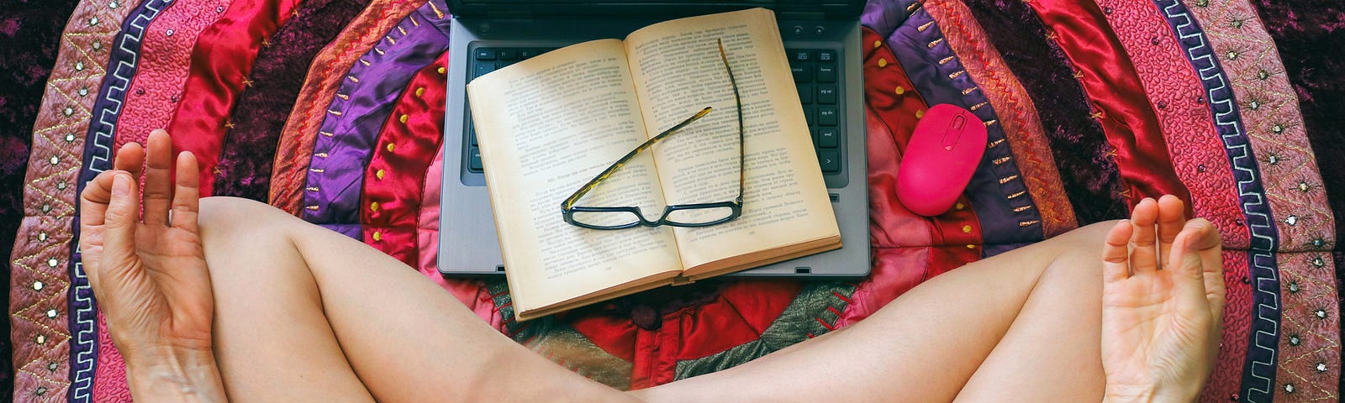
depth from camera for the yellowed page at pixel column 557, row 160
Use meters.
0.849 meters
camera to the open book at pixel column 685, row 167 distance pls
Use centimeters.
85.1 centimeters
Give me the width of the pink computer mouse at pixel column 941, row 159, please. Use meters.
0.058 meters
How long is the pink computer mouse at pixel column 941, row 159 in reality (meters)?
0.096 meters
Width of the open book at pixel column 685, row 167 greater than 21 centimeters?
yes
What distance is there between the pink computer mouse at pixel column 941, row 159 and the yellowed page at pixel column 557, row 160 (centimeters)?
31.7 centimeters
